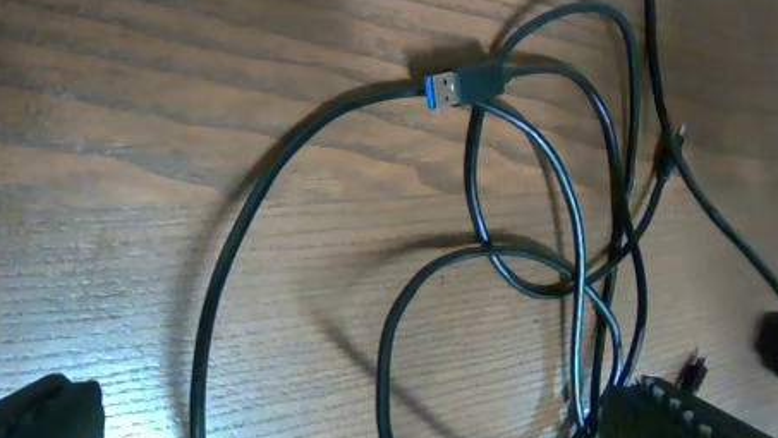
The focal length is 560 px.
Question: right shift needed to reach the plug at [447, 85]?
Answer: yes

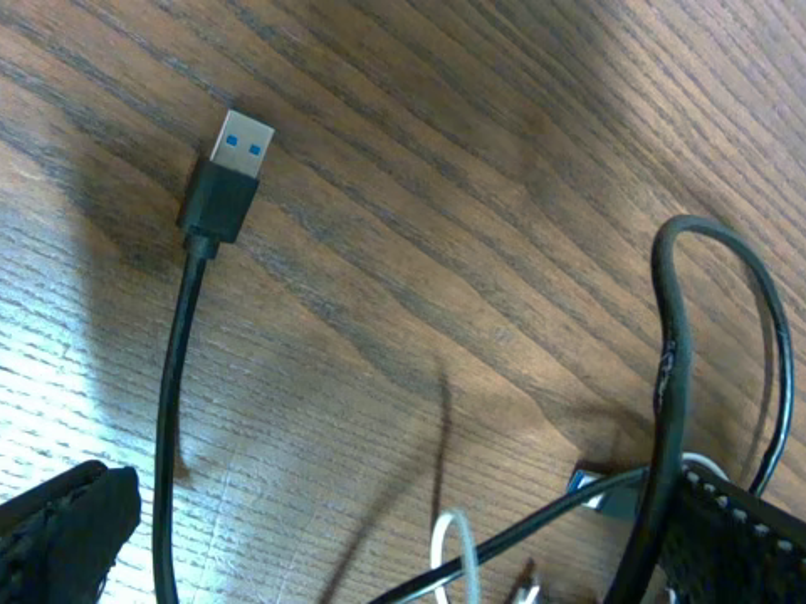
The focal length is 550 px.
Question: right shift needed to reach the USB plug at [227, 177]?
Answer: no

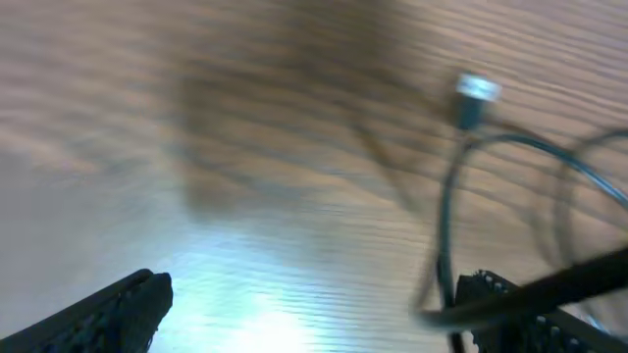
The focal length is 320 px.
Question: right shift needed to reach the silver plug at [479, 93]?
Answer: yes

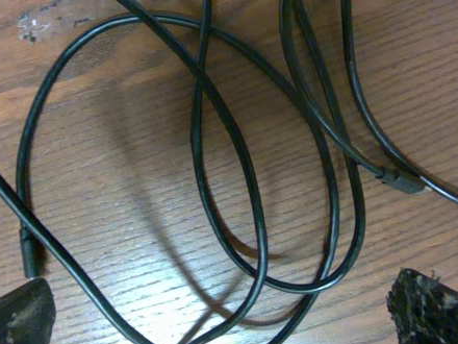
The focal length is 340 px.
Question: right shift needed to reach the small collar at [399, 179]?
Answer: yes

